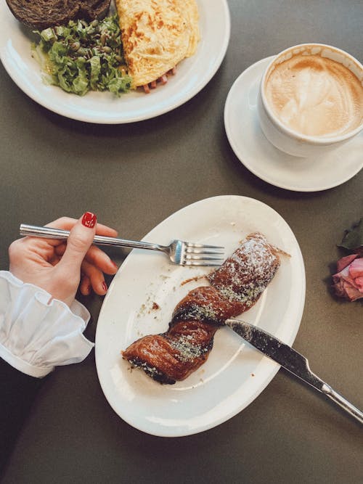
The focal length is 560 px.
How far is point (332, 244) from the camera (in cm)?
55.3
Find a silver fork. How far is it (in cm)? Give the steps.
Location: (172, 249)
Edges: (19, 229), (223, 257)
Size in the image = sqrt((223 - 19)**2 + (257 - 229)**2) = 206 px
Actual size ~ 19.3 cm
Depth = focal length * actual size / size in the image = 560 * 19.3 / 206 = 52.5 cm
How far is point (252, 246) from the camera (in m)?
0.51
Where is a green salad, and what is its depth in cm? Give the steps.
Location: (83, 56)
Edges: (33, 44), (125, 66)
Size in the image = sqrt((125 - 33)**2 + (66 - 44)**2) = 95 px
Actual size ~ 9.5 cm
Depth = focal length * actual size / size in the image = 560 * 9.5 / 95 = 56.0 cm
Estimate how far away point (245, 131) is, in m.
0.55
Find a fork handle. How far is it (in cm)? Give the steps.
Location: (96, 238)
Edges: (19, 229), (163, 248)
Size in the image = sqrt((163 - 19)**2 + (248 - 229)**2) = 145 px
Actual size ~ 13.1 cm
Depth = focal length * actual size / size in the image = 560 * 13.1 / 145 = 50.6 cm
